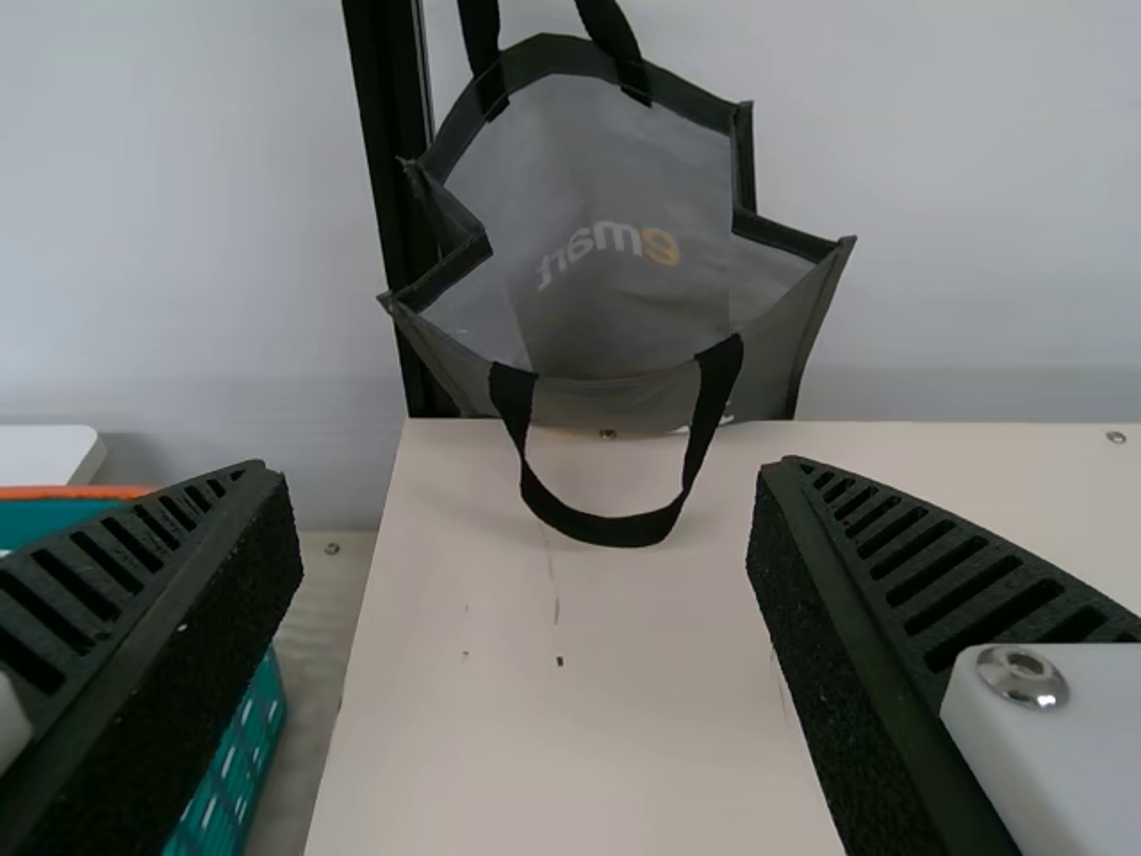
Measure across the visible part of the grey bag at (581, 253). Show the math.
Actual span ≈ 26.1 cm
Edge pixels: (429, 370), (751, 124)
Span in the image = √((751 − 429)² + (370 − 124)²) = 405 px
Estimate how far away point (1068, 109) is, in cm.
61.2
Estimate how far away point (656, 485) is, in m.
0.537
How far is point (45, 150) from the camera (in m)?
0.602
